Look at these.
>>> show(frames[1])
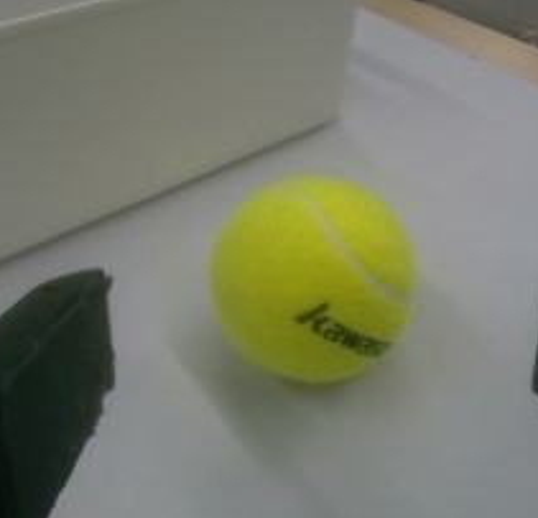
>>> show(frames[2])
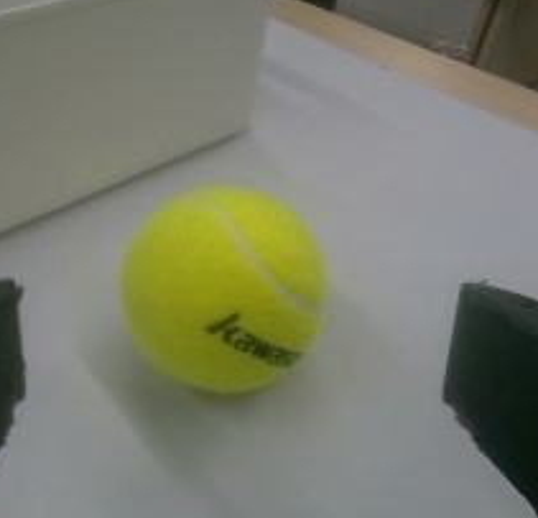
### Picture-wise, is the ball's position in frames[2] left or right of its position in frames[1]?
left

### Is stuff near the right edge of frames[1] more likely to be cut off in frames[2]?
no

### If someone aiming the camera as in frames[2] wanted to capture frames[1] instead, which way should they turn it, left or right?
left

